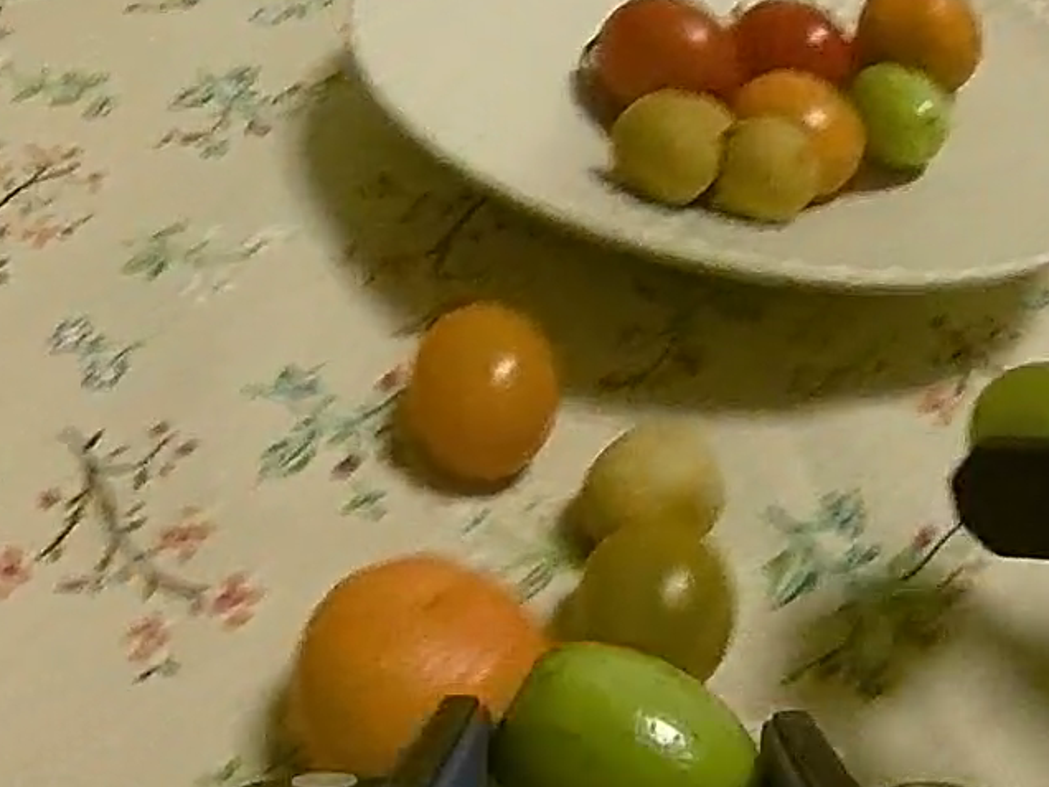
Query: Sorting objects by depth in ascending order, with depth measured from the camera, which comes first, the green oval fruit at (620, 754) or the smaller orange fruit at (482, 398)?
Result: The green oval fruit
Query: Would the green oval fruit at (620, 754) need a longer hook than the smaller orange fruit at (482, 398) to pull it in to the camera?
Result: No
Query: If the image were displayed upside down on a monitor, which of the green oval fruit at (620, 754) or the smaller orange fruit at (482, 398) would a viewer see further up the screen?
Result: The green oval fruit
